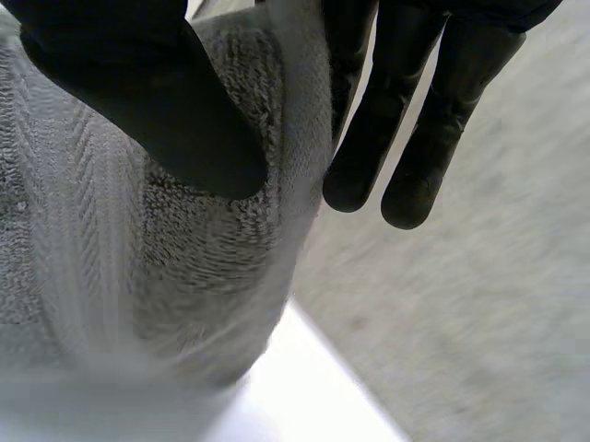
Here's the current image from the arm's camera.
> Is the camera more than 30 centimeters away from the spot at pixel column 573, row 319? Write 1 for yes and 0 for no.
1
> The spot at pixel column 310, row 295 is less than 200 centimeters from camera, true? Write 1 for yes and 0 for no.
1
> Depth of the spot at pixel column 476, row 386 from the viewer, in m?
0.557 meters
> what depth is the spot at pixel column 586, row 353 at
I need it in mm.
496 millimeters
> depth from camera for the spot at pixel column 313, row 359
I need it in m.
0.545 meters
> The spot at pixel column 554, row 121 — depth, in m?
0.529 meters
